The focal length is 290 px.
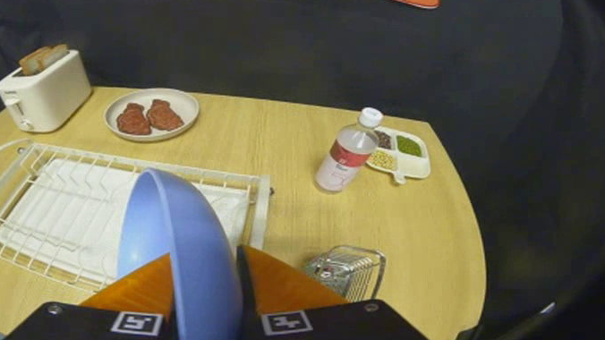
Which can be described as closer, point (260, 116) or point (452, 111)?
point (260, 116)

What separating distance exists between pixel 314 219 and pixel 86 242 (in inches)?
14.09

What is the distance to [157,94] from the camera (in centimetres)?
56.1

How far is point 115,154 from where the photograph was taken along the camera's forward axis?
45.4 centimetres

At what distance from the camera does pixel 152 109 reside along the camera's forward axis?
20.82 inches

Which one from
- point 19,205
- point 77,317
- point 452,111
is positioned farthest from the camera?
point 452,111

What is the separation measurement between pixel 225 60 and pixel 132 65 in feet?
0.80

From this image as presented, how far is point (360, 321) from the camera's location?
80 millimetres

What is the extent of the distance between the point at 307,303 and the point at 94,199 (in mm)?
432

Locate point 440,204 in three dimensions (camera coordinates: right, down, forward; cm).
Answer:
(29.2, 8.2, 55.2)

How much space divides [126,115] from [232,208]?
32.1cm

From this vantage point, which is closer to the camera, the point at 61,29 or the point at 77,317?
the point at 77,317

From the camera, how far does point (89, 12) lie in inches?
18.06

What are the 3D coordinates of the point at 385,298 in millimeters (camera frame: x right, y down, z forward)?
(148, 228, 413)

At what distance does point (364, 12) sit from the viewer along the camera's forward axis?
532 mm

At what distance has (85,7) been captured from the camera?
447 mm

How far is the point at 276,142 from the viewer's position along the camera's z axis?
562 millimetres

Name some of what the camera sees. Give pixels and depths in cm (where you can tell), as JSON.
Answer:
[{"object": "wooden table", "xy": [288, 148], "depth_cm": 55.8}, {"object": "white wire dish rack", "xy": [46, 210]}, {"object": "small wire basket", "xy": [346, 270]}, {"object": "white toaster", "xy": [44, 89], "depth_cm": 36.8}, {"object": "red label", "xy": [345, 155], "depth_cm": 42.6}, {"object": "blue plate", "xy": [181, 256]}]
